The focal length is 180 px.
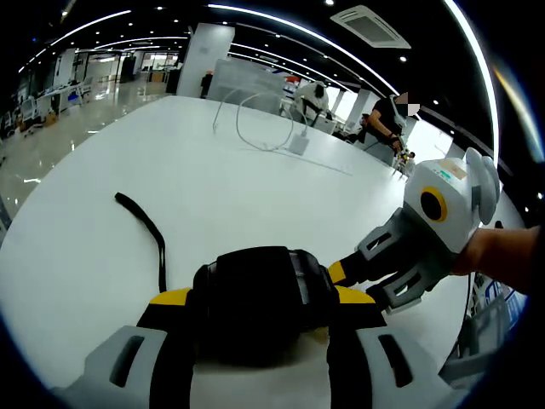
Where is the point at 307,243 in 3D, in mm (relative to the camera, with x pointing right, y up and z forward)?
(53, -50, 234)

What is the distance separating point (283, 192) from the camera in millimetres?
311

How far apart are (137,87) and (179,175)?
18.118 ft

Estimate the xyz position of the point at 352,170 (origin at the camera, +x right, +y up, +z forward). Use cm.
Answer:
(31.1, 12.9, 60.2)

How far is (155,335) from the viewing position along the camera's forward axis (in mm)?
49

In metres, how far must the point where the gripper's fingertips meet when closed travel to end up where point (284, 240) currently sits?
0.11

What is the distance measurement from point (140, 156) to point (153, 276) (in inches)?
9.23

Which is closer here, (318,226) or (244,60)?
(318,226)

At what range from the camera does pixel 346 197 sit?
39.4 centimetres

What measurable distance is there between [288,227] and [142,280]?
18.9 centimetres

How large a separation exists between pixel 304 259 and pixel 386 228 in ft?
0.34

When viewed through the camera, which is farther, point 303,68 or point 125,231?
point 303,68

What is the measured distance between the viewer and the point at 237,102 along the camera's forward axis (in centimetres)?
96.1

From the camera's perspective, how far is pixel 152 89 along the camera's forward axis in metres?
3.56

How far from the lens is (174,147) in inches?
12.25

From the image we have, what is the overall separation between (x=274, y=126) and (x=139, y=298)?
735mm

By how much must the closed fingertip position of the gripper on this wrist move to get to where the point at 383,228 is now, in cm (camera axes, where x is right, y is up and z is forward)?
(10.7, 3.7, 3.0)

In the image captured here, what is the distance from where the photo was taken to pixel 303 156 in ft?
1.67

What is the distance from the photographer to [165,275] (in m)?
0.13

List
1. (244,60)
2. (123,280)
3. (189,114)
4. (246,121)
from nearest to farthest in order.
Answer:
(123,280) < (189,114) < (246,121) < (244,60)

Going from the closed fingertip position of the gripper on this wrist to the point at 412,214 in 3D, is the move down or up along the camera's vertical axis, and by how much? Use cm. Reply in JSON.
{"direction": "up", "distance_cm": 5.1}

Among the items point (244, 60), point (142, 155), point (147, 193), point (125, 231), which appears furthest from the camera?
point (244, 60)

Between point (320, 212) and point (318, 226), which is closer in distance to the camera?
point (318, 226)

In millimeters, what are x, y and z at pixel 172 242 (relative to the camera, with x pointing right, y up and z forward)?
(-99, -38, 166)

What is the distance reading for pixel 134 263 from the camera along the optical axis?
130 mm

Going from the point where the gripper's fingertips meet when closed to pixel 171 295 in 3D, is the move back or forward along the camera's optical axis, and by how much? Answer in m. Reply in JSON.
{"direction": "back", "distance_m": 0.033}

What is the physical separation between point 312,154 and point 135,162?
501 mm
